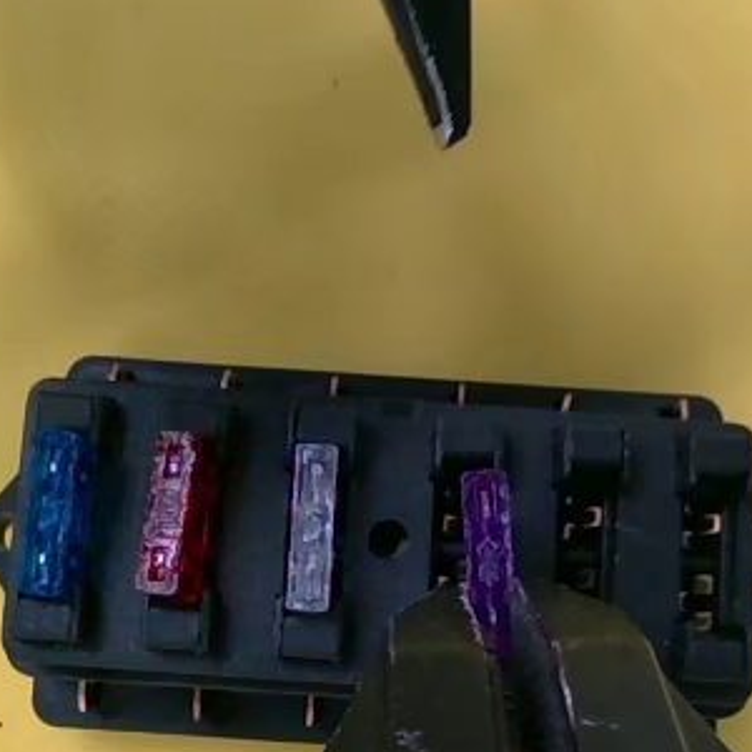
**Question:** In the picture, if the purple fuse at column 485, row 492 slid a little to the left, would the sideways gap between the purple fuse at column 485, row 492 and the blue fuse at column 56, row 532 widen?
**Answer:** no

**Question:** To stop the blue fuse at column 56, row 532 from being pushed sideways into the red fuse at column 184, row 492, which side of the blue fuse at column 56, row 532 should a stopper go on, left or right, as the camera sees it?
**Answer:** right

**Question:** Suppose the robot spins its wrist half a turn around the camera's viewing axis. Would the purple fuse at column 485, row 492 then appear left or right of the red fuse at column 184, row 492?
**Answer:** left

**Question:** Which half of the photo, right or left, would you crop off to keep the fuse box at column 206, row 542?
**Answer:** right

